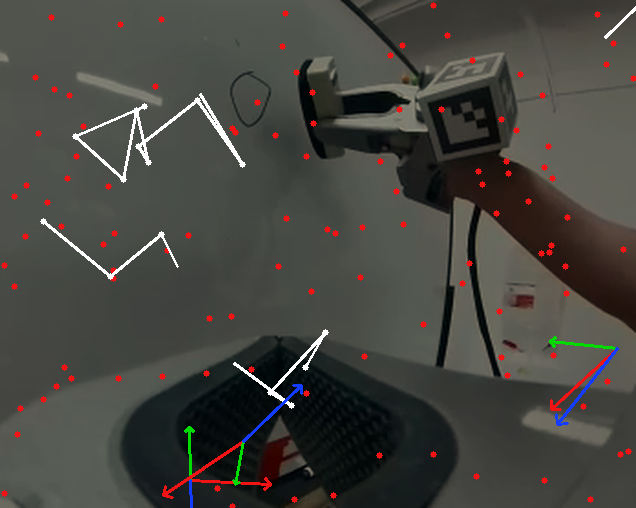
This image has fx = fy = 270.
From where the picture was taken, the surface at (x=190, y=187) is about 260mm away.
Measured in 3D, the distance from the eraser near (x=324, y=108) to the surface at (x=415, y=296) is 521mm.
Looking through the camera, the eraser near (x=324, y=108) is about 273mm away.
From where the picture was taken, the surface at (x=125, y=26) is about 178mm away.
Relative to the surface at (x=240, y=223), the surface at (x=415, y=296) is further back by 356mm.
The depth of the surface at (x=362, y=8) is 1443mm.
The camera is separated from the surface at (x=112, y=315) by 214mm.
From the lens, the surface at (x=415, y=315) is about 672mm away.
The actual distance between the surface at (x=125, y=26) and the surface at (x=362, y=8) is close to 1985mm.
